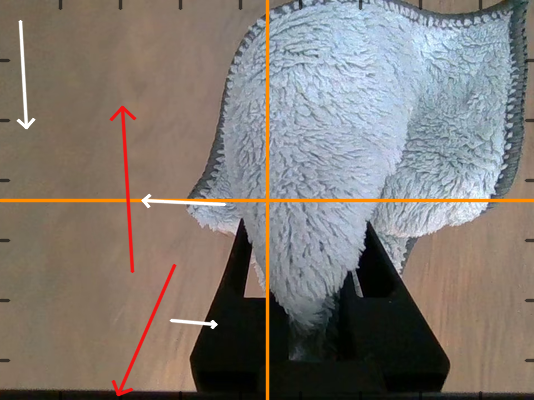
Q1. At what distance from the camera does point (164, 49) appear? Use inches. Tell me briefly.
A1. Depth: 8.5 in.

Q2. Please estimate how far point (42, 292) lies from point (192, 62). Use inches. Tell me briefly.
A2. Best guess: 7.1 in.

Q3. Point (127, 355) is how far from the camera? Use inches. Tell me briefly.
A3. 9.6 in, roughly.

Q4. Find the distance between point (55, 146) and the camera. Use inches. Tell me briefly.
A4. I'd say 8.9 in.

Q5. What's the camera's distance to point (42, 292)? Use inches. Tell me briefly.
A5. About 9.5 in.

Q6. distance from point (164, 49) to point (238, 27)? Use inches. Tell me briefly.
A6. Around 1.8 in, point to point.

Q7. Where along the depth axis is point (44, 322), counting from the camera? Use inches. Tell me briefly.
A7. Approximately 9.6 in.

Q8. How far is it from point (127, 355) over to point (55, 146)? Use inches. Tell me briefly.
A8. My estimate is 5.7 in.

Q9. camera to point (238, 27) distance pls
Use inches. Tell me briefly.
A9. About 8.5 in.

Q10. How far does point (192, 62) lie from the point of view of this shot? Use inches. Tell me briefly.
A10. The camera is 8.6 in from point (192, 62).

